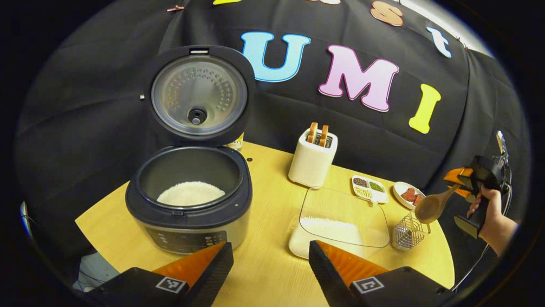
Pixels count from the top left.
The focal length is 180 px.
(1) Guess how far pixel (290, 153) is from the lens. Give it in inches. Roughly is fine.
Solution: around 33 inches
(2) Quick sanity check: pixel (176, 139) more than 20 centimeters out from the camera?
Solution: yes
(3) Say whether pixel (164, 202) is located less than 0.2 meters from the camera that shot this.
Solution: no
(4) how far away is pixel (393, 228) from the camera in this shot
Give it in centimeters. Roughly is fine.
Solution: around 40 centimeters
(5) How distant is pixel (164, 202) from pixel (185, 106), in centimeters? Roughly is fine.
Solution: around 24 centimeters
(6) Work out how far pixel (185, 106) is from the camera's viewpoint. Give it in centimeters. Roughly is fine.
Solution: around 33 centimeters
